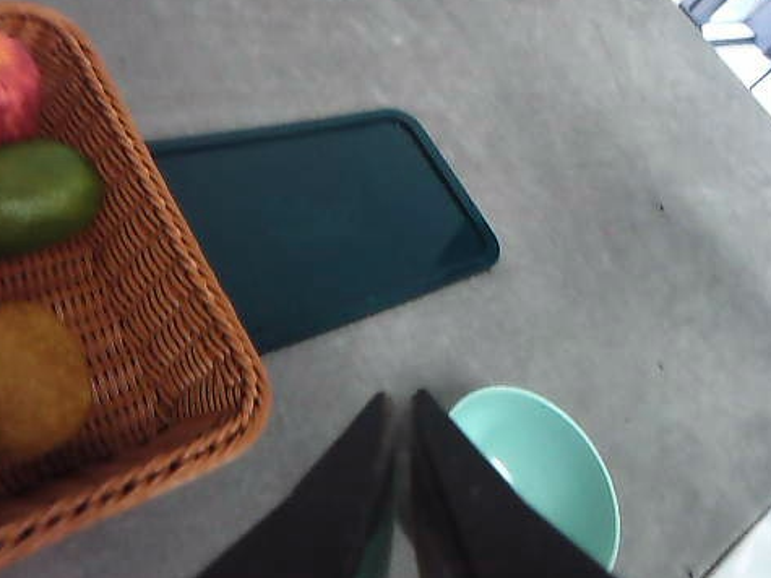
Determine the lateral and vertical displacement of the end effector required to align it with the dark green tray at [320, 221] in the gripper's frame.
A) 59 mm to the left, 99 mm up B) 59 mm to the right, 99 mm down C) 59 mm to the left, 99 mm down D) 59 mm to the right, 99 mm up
C)
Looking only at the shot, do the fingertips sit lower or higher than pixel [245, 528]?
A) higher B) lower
A)
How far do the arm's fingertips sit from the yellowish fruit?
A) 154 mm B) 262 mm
B)
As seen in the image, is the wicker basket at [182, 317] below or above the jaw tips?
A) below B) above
B)
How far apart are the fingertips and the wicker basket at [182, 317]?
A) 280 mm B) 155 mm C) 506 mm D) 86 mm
A)
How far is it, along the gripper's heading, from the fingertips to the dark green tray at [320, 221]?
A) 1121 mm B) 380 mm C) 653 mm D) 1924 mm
B)
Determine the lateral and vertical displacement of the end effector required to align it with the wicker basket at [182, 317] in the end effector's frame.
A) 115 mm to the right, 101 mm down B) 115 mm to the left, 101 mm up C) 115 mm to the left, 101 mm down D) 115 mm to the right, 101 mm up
C)
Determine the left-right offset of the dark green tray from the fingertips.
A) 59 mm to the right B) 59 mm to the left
B)
